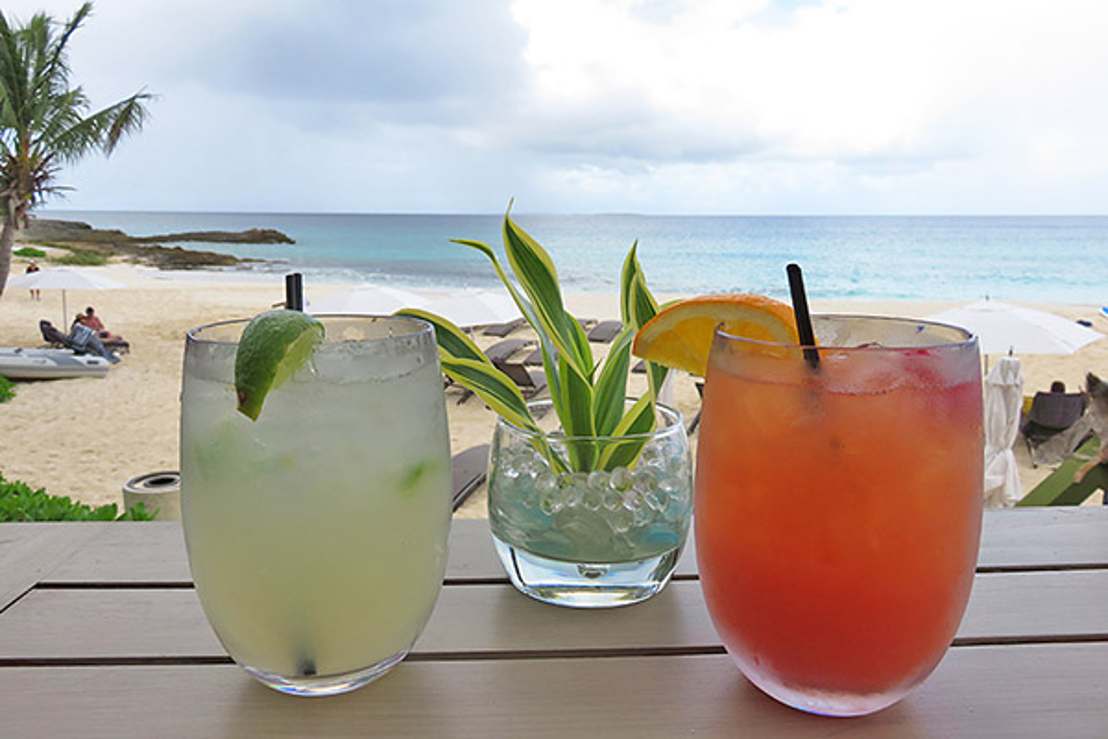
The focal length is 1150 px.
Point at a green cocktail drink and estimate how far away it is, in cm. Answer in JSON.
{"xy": [318, 503], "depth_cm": 35.7}
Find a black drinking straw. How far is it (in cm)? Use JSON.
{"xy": [300, 305], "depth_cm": 38.5}
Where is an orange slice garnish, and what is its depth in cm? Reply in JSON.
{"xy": [702, 322], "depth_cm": 39.2}
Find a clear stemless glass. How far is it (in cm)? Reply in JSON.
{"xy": [843, 508], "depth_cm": 34.5}
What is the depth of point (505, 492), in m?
0.467
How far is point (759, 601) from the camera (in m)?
0.364
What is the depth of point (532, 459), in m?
0.468
